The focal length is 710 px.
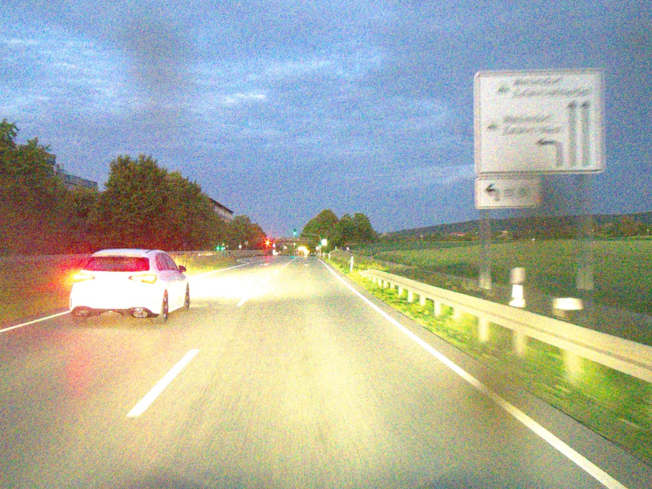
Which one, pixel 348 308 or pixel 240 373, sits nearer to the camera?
pixel 240 373

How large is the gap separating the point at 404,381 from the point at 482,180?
23.5 ft

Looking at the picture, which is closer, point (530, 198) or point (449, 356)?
point (449, 356)

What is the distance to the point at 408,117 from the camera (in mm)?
14669

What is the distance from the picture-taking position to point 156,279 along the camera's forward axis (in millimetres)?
12791

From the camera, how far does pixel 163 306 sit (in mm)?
13493

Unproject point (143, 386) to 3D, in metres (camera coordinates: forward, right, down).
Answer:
(7.61, -1.98, 1.47)

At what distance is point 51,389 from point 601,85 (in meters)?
11.8

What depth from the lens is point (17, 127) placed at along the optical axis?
49498 mm

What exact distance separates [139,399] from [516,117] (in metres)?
10.2

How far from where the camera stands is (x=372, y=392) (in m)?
7.52

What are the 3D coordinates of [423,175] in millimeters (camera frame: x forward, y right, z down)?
(14755, 2025, -1371)

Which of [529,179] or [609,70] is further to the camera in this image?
[529,179]

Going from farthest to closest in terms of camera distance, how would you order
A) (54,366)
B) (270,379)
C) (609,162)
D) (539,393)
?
(609,162) → (54,366) → (270,379) → (539,393)

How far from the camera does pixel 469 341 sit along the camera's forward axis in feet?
40.3

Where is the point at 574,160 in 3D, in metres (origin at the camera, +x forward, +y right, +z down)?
(14.39, 5.02, -1.61)

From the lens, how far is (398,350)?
1076cm

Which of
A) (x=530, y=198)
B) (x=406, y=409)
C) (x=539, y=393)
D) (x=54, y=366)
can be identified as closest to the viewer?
(x=406, y=409)

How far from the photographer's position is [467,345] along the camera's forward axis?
11.6 m

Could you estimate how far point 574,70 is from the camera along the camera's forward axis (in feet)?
47.2

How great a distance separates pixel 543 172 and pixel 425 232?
103 inches

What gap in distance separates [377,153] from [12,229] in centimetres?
4506

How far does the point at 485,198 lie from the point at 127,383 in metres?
8.99
